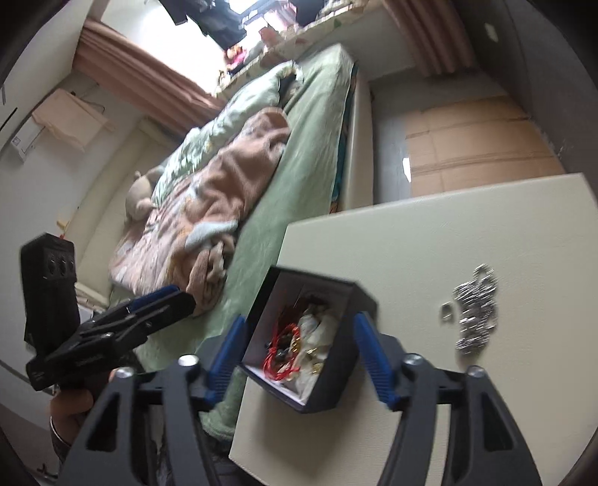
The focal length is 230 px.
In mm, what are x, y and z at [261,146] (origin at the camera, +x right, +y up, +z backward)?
(-85, 250, -475)

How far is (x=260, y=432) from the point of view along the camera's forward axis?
21.2 cm

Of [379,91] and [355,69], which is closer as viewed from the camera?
[355,69]

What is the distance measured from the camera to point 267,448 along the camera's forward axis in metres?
0.195

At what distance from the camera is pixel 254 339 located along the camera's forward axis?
23.2 cm

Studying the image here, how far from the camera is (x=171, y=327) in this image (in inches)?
18.05

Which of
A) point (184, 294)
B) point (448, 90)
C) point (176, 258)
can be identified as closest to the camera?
point (184, 294)

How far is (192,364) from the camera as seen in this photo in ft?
0.220

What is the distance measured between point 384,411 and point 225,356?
162mm

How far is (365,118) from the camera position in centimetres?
85.1

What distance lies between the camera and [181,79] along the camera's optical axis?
1316mm

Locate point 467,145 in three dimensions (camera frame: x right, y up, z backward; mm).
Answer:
(689, 455, -671)

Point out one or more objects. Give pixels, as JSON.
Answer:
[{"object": "silver chain", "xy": [477, 312]}, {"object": "small silver ring", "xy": [445, 311]}]

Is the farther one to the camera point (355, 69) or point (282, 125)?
point (355, 69)

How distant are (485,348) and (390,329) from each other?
9.4 cm

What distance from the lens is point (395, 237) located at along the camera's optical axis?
0.235m

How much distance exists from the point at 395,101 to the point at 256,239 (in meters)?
1.309

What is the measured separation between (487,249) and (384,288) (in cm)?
11.3
